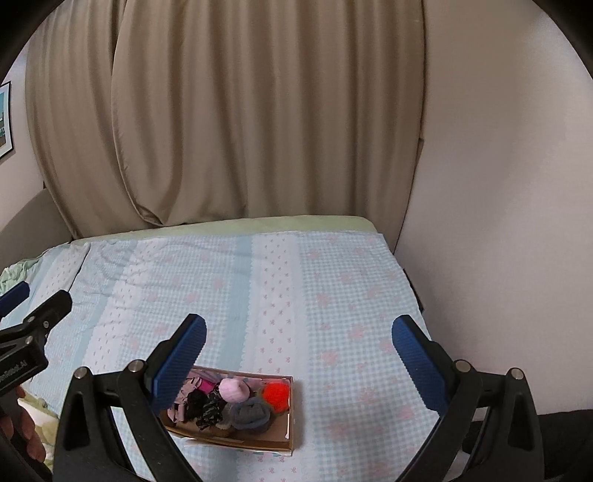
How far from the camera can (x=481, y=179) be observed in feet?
1.545

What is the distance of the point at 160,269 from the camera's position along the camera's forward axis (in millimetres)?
800

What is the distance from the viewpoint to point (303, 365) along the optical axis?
54.7 centimetres

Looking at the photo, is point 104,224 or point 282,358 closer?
point 282,358

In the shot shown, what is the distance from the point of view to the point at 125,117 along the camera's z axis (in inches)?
27.09

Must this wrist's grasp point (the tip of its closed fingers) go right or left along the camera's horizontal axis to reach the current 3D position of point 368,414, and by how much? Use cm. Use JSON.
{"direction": "right", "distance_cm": 17.2}

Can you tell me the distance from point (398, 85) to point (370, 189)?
19.39 inches

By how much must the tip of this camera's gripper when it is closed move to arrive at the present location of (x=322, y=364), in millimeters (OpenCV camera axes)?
(64, 259, 417)

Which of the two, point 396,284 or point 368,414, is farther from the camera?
point 396,284

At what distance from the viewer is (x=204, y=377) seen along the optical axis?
468 mm

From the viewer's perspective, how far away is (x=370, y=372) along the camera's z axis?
51.9 centimetres

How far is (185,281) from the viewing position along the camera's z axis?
75.8cm

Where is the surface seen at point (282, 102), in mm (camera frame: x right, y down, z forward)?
(-61, -607, 780)

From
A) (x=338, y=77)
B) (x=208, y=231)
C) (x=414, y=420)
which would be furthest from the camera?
(x=208, y=231)

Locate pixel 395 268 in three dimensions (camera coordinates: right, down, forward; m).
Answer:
(0.365, 0.064, 0.796)

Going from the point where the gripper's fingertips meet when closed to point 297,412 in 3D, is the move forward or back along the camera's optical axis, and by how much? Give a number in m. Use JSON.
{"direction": "forward", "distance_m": 0.318}

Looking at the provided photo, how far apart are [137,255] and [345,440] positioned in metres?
1.059

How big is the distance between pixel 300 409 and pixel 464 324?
1.913 ft

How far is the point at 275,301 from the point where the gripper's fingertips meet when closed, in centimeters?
59.0

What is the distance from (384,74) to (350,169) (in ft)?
1.538

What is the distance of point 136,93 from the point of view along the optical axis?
2.113 feet

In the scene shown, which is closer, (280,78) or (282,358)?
(282,358)

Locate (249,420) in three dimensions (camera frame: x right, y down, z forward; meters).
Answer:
(-0.103, 0.361, 0.381)

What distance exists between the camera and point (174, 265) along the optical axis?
0.818m

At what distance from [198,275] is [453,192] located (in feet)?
3.105

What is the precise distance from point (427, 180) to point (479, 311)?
0.528 meters

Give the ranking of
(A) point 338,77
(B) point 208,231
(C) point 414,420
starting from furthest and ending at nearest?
(B) point 208,231 > (A) point 338,77 > (C) point 414,420
